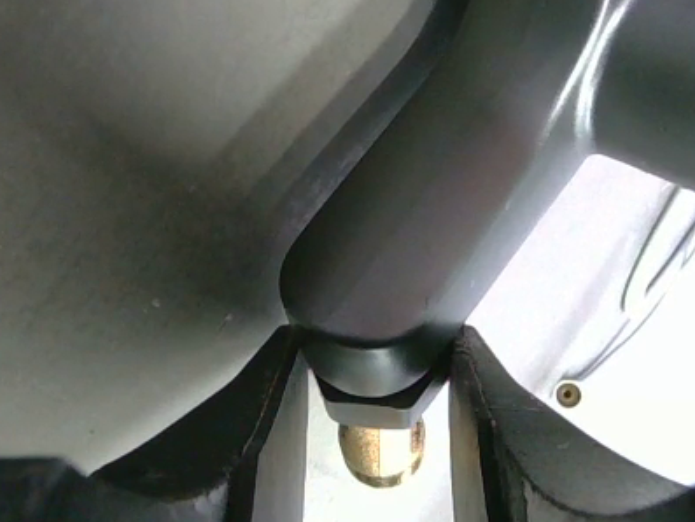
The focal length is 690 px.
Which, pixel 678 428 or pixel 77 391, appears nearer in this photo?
pixel 77 391

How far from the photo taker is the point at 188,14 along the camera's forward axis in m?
0.09

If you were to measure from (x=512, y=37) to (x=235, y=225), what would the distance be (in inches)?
2.32

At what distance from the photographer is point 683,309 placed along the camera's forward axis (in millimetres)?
780

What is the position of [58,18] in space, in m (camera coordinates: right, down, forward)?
(-0.033, -0.028, 0.079)

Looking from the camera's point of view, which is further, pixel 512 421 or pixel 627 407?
pixel 627 407

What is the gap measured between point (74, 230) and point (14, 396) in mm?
28

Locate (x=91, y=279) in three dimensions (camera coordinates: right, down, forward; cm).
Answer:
(-3.8, 0.3, 10.3)

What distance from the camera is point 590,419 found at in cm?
78.0

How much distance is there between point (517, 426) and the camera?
89 millimetres

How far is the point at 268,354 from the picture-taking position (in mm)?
122

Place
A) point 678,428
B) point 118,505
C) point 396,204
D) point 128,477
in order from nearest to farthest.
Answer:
point 118,505 → point 128,477 → point 396,204 → point 678,428

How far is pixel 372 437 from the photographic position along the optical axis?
149mm

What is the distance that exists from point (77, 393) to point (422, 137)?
0.07 metres

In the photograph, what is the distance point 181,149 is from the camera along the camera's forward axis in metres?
0.10

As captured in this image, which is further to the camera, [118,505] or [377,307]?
[377,307]

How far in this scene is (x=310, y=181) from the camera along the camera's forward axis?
0.440ft

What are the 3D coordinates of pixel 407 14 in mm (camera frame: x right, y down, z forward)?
(12, -47, 130)

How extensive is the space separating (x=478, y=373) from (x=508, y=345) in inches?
9.30

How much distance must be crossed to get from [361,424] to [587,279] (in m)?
0.30

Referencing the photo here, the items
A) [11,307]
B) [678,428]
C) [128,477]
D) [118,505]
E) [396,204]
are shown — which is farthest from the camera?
[678,428]

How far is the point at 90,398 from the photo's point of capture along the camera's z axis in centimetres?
11.7

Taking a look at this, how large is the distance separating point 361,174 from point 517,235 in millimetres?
33
